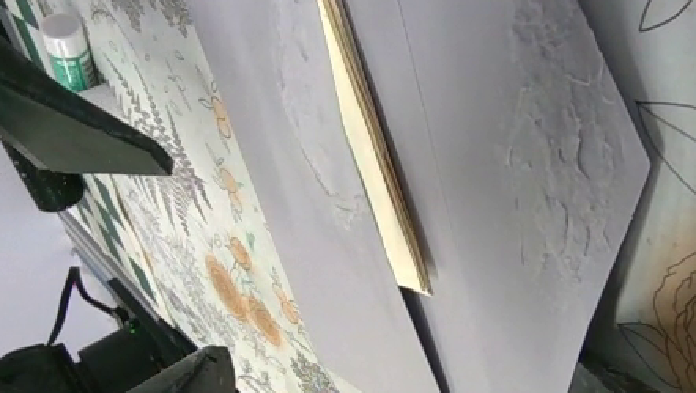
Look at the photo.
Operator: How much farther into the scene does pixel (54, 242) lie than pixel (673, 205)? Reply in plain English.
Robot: Pixel (54, 242) sits 30.4in further back.
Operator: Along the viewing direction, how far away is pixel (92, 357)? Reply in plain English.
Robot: Approximately 23.6in.
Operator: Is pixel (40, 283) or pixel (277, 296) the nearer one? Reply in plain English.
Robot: Pixel (277, 296), by the look of it.
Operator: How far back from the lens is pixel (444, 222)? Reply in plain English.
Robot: 6.4in.
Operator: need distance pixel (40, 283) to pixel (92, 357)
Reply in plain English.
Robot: I'd say 13.0in.
